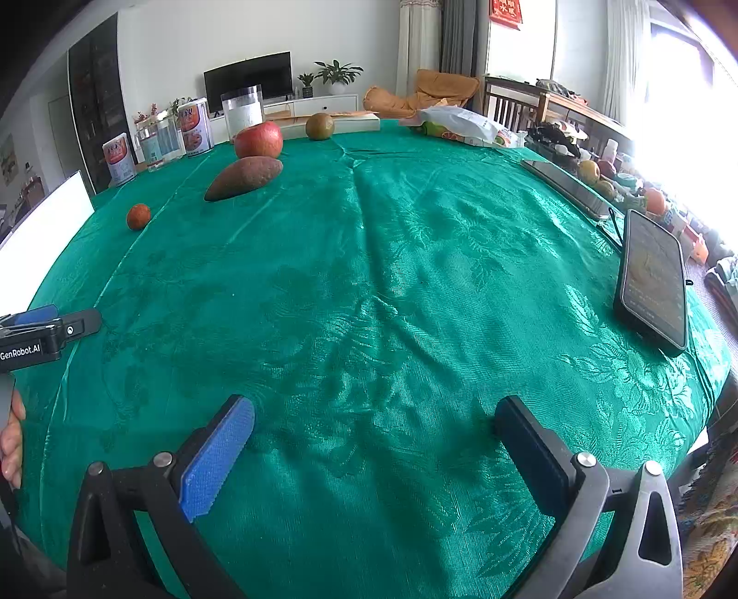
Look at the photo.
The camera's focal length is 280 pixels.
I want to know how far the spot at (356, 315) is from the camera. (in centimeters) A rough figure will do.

about 15 centimeters

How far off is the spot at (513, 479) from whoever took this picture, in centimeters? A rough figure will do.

about 9 centimeters

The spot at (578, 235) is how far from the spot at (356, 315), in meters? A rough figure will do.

about 0.23 meters

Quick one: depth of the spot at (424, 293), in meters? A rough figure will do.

about 0.16 meters

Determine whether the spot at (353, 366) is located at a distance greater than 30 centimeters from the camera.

no

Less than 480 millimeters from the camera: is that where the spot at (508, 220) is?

yes

